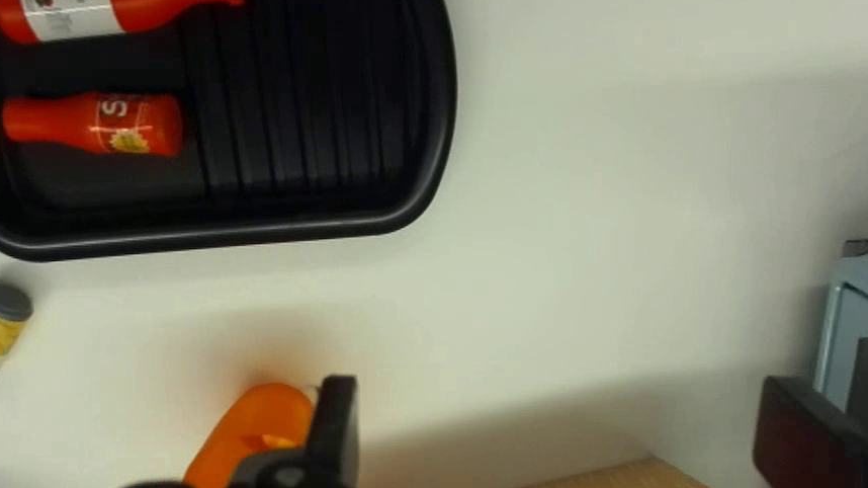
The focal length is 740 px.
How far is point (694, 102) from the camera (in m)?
0.39
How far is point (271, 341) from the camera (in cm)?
42.9
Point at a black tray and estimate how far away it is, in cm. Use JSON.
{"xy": [307, 72], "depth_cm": 37.2}
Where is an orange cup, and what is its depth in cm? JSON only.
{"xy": [236, 435], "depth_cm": 39.9}
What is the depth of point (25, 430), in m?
0.44
